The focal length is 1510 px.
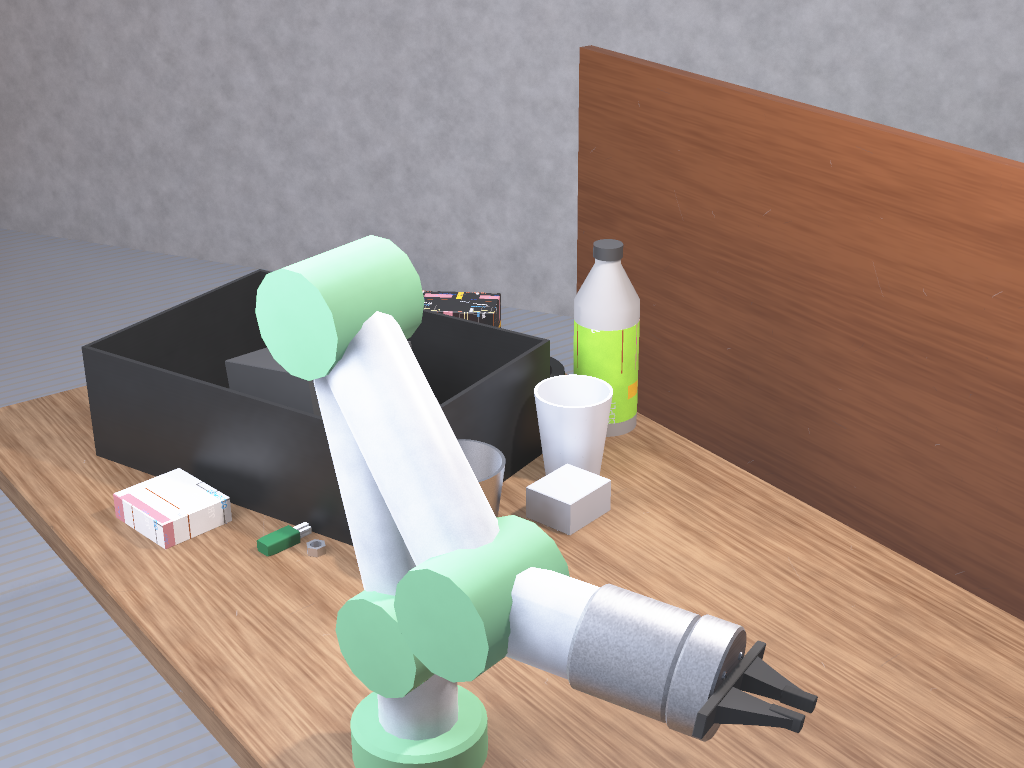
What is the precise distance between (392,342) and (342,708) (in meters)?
0.338

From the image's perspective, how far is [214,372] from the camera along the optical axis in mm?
1652

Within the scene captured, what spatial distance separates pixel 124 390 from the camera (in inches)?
58.04

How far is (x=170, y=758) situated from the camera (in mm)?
2406

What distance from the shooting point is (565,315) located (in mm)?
4093

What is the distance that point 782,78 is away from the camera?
360.3cm

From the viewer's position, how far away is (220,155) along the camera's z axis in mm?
4347

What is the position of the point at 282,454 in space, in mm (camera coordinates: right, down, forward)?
(-209, 64, 1380)

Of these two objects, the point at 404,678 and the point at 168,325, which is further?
the point at 168,325

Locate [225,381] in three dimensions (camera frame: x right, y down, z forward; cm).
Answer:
(-31.6, -0.3, 167.1)

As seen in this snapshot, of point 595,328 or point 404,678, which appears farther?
point 595,328

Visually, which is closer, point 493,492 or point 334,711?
point 334,711

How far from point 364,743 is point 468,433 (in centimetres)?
40.5

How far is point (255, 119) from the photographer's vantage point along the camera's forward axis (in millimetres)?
4251

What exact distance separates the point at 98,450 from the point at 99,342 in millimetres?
114

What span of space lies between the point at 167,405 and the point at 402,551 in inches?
20.22

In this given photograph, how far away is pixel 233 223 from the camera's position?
14.509 feet
